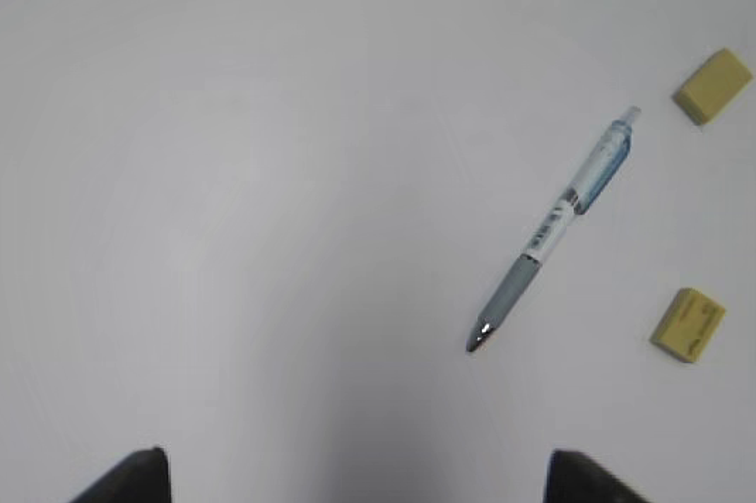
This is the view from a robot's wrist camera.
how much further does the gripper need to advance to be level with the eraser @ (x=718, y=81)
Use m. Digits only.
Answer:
0.265
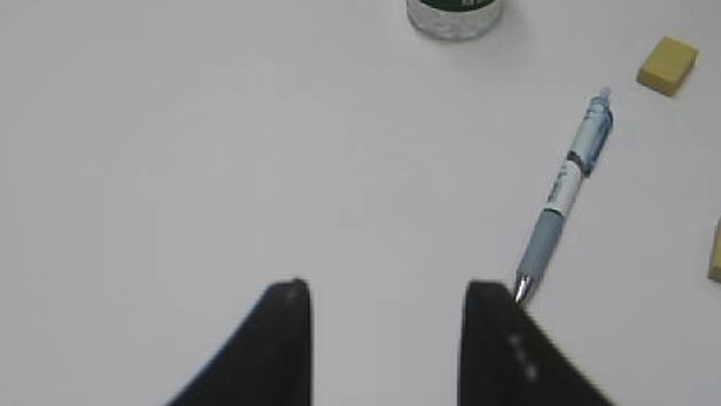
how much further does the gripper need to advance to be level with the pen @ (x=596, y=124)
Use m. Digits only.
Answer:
0.314
